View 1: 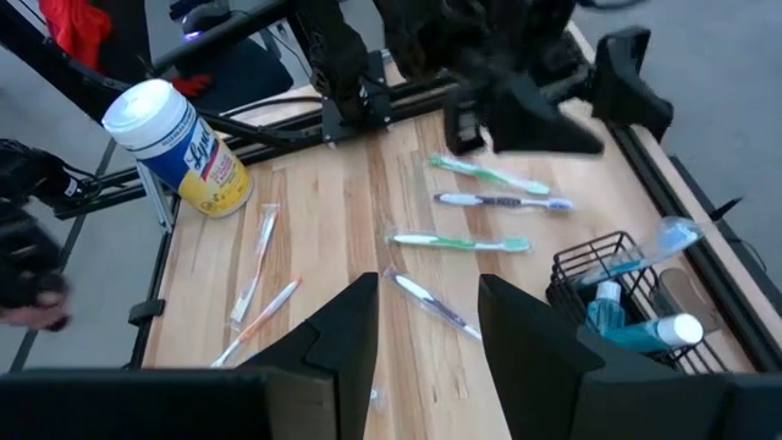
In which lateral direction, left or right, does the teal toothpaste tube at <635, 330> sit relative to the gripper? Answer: right
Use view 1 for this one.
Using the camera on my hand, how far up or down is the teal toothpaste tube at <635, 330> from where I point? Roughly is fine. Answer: down by 16 cm
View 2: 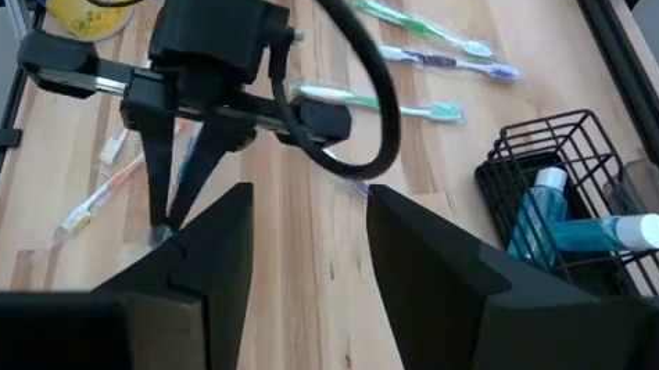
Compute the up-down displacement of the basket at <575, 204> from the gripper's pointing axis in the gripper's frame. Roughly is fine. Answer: down by 16 cm
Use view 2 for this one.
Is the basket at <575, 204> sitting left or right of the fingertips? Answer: right
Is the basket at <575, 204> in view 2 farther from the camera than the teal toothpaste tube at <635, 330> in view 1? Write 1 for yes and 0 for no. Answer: 1
